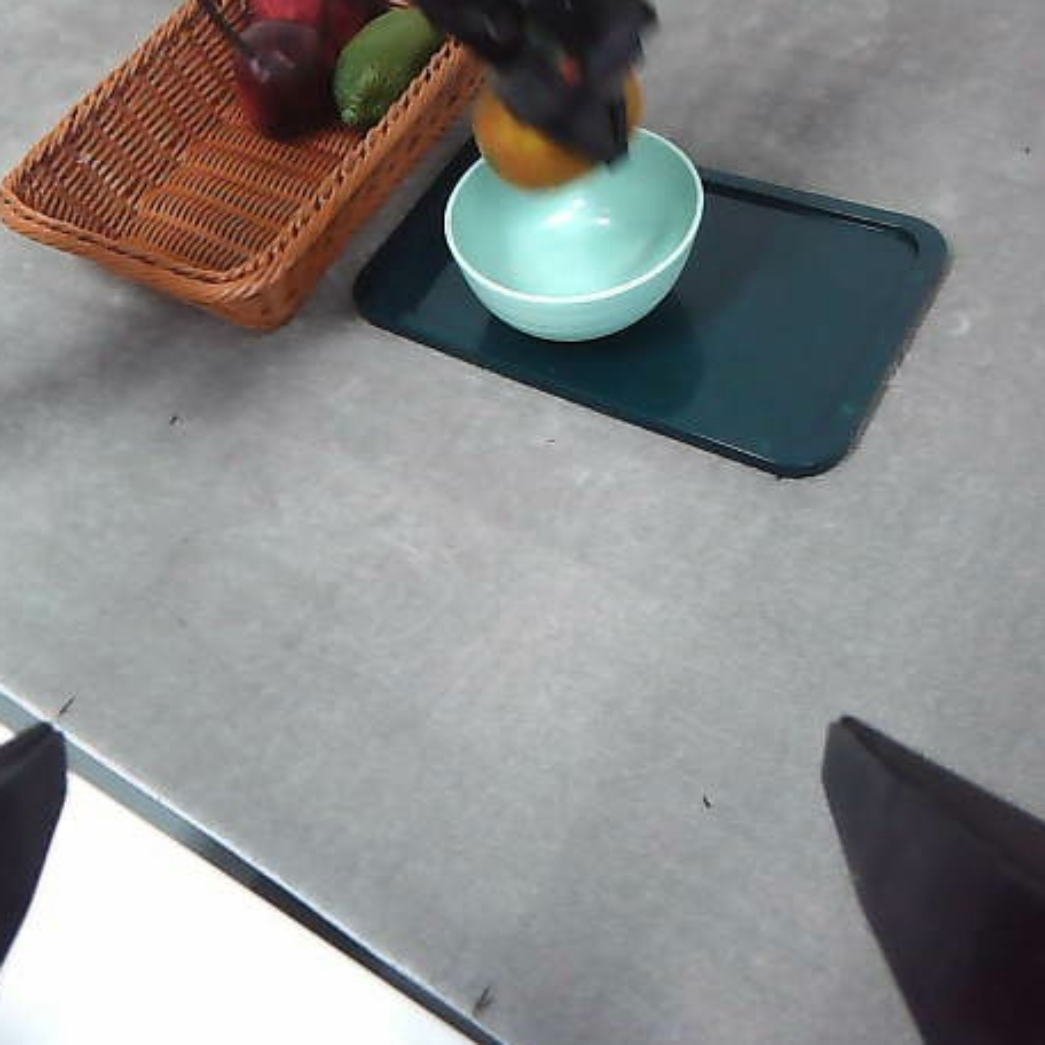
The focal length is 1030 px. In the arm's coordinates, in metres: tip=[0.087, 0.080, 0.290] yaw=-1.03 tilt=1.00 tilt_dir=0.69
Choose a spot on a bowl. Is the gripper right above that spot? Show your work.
Bowl: at (576, 248)
Spot straight below the gripper: below the image
Offset right in the image: about 0.009 m
Offset up in the image: about 0.371 m
Image right, in the arm's axes = (cos(yaw), sin(yaw)) = (cos(-1.03), sin(-1.03)) = (0.515, -0.857)
Image up, in the arm's axes = (-sin(yaw), cos(yaw)) = (0.857, 0.515)
Move = offset right * image right + offset up * image up = 0.009 * (0.515, -0.857) + 0.371 * (0.857, 0.515) = (0.323, 0.183) m
Goal = tip + move = (0.087, 0.080) + (0.323, 0.183) = (0.410, 0.263) m
Distance to move = sqrt(0.323^2 + 0.183^2) = 0.371 m
Lined up (within 0.02 m)? 0.371 >= 0.02, so no
